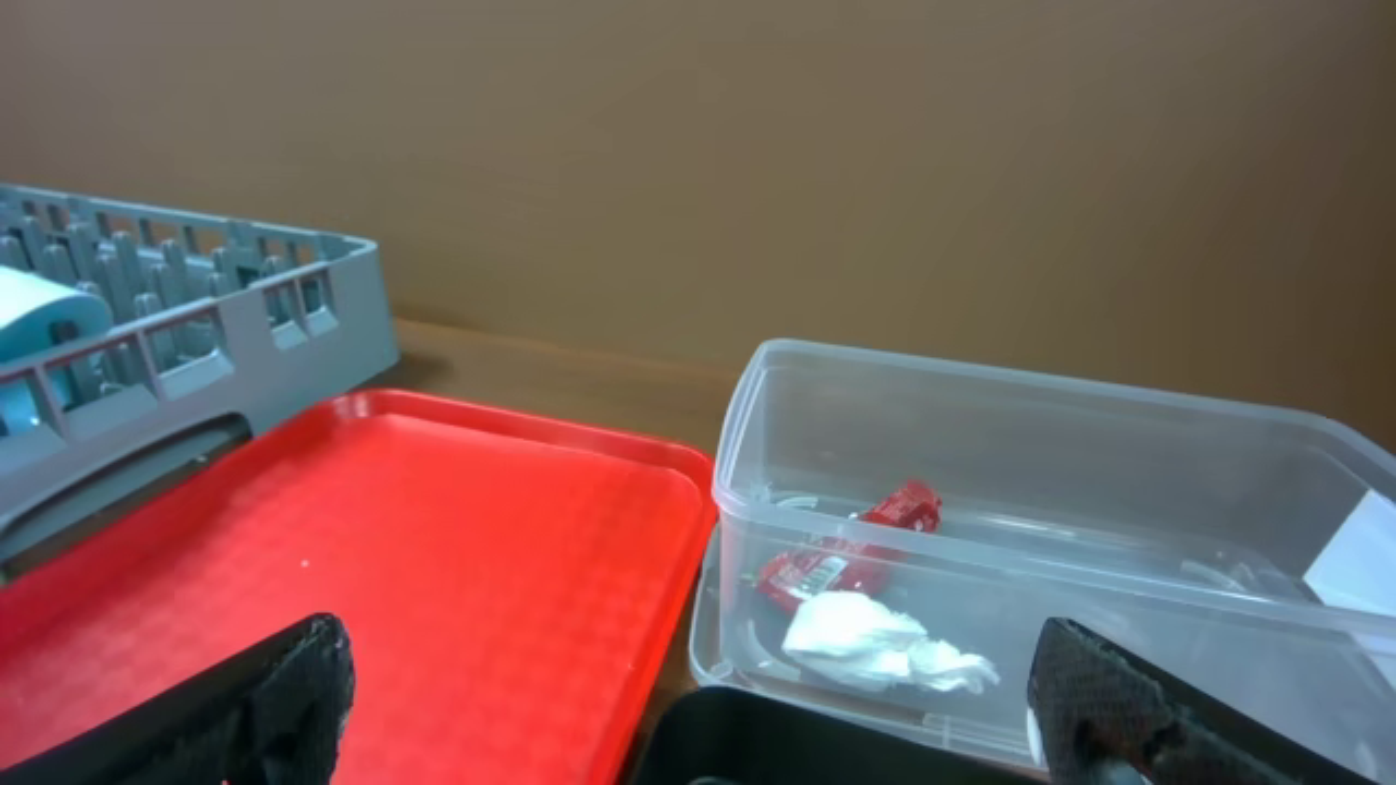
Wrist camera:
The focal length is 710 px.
Looking at this picture, how long is the white tissue seen at (x=856, y=642)? Reply in plain English.
In the real world, the longest dimension of the white tissue seen at (x=856, y=642) is about 2.8 inches.
